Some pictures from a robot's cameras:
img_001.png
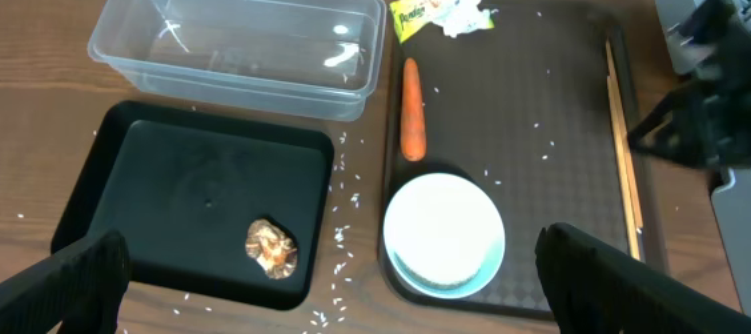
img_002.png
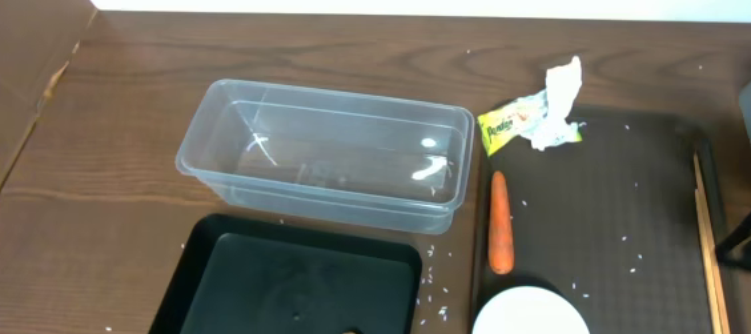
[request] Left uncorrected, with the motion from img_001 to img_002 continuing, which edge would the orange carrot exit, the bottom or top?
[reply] bottom
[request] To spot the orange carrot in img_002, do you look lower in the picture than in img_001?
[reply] yes
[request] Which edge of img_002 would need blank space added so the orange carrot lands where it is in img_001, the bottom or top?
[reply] bottom
